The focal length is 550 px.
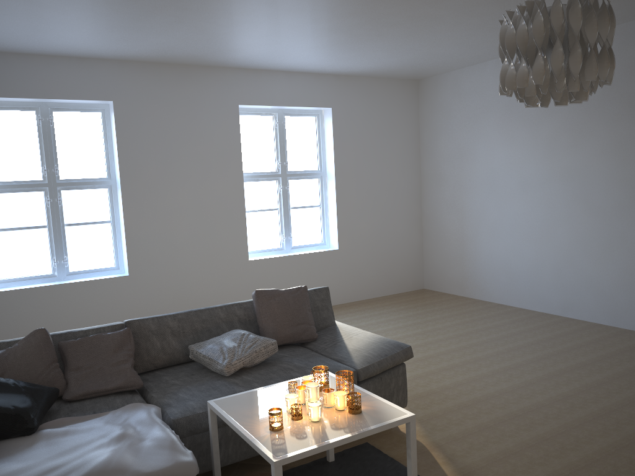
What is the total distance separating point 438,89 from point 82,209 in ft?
14.6

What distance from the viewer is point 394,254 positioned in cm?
725

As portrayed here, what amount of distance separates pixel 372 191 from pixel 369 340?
371 centimetres

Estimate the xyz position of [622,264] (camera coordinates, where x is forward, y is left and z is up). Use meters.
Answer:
(5.14, -2.85, -0.17)

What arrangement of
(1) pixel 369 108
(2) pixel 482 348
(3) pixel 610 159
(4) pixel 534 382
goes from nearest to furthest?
(4) pixel 534 382, (2) pixel 482 348, (3) pixel 610 159, (1) pixel 369 108

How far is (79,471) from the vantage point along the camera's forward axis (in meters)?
2.12

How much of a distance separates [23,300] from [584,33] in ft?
16.4

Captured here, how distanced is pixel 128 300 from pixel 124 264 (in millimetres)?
375

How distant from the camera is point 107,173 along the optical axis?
18.2 ft

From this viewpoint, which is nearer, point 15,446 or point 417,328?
point 15,446

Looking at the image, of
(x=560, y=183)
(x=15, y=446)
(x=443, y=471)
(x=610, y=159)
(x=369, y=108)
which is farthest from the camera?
(x=369, y=108)

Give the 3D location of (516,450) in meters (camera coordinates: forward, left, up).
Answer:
(3.00, -1.09, -1.12)

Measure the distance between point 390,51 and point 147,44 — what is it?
92.7 inches

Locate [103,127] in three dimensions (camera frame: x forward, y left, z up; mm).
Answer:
(5502, 2144, 1188)

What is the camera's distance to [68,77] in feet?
16.7

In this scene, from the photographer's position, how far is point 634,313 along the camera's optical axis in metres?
5.09

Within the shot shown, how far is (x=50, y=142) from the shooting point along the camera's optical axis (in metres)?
5.25

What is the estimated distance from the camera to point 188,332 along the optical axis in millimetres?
3477

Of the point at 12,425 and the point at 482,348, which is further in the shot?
the point at 482,348

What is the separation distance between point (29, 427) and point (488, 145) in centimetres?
546

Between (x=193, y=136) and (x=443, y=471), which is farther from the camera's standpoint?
(x=193, y=136)

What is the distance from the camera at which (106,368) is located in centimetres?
307

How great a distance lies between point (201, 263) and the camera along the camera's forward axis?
589 centimetres
